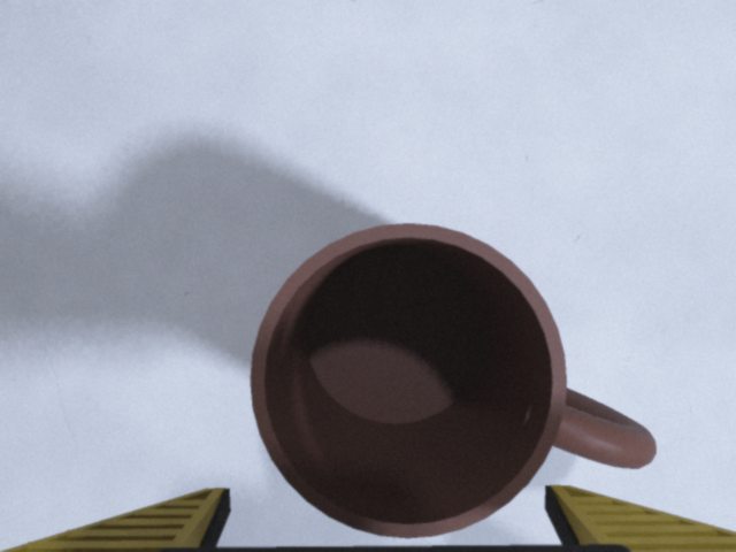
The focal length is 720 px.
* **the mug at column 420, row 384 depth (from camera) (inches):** 9.5
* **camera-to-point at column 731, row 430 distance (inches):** 9.7
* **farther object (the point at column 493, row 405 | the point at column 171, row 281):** point at column 171, row 281
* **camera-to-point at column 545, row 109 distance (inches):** 9.6
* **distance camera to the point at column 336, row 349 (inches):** 9.5
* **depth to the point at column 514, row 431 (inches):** 6.7
